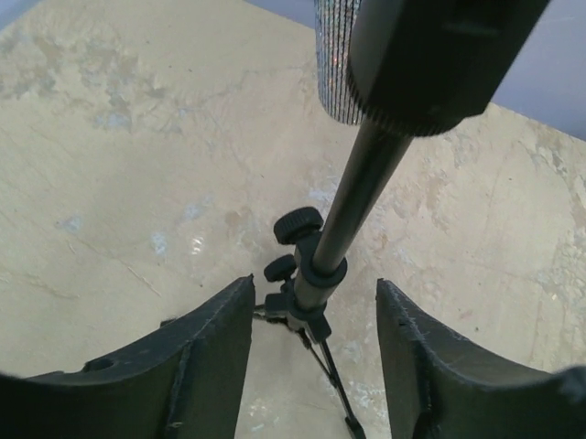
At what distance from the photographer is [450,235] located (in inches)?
14.45

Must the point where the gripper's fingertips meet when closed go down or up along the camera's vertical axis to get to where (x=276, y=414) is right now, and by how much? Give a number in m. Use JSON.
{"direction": "down", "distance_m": 0.114}

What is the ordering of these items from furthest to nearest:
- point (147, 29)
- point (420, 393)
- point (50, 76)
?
point (147, 29) → point (50, 76) → point (420, 393)

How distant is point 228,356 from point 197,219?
249mm

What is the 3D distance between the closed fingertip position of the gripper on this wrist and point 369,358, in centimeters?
18.6

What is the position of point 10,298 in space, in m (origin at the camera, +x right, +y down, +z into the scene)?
(-0.200, 0.057, 0.301)

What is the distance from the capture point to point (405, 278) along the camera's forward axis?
1.116 feet

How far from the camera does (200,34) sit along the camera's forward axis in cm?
45.4

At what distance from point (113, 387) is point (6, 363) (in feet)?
0.954

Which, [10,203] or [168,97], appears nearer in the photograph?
[10,203]

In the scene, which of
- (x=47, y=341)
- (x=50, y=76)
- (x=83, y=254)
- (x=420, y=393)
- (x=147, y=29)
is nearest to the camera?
(x=420, y=393)

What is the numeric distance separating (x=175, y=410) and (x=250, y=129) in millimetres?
349

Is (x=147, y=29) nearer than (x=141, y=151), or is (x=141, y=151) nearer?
(x=141, y=151)

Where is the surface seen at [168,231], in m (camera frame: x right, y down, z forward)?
(-0.102, 0.010, 0.338)

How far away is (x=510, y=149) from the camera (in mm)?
430

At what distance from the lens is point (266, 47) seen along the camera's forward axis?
1.504 feet

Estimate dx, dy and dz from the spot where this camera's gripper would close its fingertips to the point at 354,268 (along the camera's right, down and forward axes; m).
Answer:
(0.046, 0.017, 0.192)

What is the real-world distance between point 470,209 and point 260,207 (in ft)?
0.690

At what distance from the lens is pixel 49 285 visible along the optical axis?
308 mm

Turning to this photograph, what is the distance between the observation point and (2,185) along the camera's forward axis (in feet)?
1.121

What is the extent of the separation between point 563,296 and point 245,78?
0.392 metres

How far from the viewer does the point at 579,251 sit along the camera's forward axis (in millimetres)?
376

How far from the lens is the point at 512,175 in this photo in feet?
1.353

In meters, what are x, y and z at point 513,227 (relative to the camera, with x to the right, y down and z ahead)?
(0.225, 0.008, 0.380)

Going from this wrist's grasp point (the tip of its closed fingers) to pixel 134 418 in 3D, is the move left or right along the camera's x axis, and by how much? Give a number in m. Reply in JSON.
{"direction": "left", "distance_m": 0.031}

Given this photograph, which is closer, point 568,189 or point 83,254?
point 83,254

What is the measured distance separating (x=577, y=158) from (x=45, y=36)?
1.975ft
